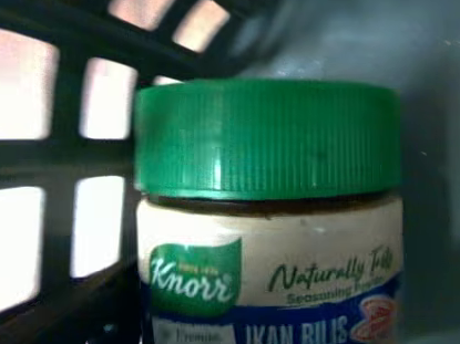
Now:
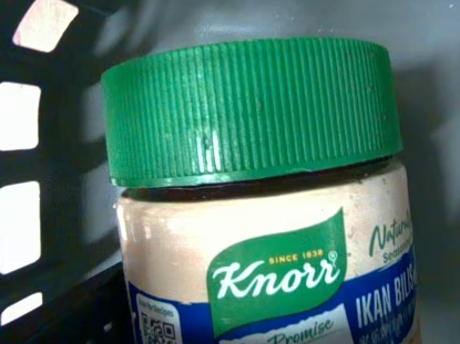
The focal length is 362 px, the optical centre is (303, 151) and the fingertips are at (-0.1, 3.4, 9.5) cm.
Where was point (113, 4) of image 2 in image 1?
[255, 10]
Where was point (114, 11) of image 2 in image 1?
[254, 16]
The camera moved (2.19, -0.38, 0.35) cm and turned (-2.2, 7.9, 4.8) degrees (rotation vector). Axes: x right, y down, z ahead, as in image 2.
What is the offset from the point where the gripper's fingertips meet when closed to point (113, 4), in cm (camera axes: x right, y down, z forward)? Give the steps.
Match in image 1: (255, 10)
Lens distortion: small
Without the rotation = (255, 10) rotated by (2.2, -7.9, -4.8) degrees = (189, -4)
Shift in x = 189 - 113 = 76 px
Pixels from centre = 189 - 303 = -114 px
Depth = (focal length * move right - pixels from centre * move ahead) / shift = (362 * 2.19 - (-114) * 0.35) / 76 = (792.78 - (-39.9)) / 76 = 832.68 / 76 = 11.0 cm
Right of the camera = (x - centre x) * depth / focal length = (113 - 303) * 11.0 / 362 = -5.8 cm
Down from the camera = (y - centre y) * depth / focal length = (4 - 151) * 11.0 / 362 = -4.5 cm
Offset = (right, down, depth) - fingertips = (-5.8, -4.5, 11.0) - (-0.1, 3.4, 9.5) = (-5.7, -7.9, 1.5) cm
Would the fingertips close on that exact spot? no
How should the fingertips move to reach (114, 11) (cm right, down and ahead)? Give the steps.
Match in image 1: (254, 16)
Lens distortion: small
Without the rotation = (254, 16) rotated by (2.2, -7.9, -4.8) degrees = (188, 2)
Shift in x = 188 - 114 = 74 px
Pixels from centre = 188 - 303 = -115 px
Depth = (focal length * move right - pixels from centre * move ahead) / shift = (362 * 2.19 - (-115) * 0.35) / 74 = (792.78 - (-40.25)) / 74 = 833.03 / 74 = 11.3 cm
Right of the camera = (x - centre x) * depth / focal length = (114 - 303) * 11.3 / 362 = -5.9 cm
Down from the camera = (y - centre y) * depth / focal length = (11 - 151) * 11.3 / 362 = -4.4 cm
Offset = (right, down, depth) - fingertips = (-5.9, -4.4, 11.3) - (-0.1, 3.4, 9.5) = (-5.8, -7.8, 1.8) cm
Would the fingertips close on that exact spot? no
